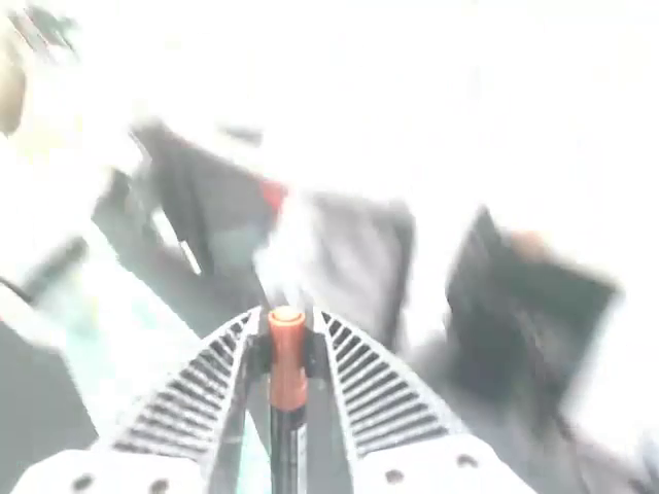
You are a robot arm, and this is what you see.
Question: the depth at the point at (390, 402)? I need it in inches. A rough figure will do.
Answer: I'd estimate 4 inches.

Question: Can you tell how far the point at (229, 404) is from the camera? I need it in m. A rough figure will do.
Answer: The depth is 0.09 metres.

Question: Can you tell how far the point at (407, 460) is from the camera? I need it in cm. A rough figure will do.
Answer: The depth is 7 centimetres.

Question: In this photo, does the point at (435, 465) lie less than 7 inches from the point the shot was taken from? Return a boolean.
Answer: true

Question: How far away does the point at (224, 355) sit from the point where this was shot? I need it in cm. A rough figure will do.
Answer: It's about 10 centimetres away.

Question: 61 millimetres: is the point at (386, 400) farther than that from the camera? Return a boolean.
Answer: true

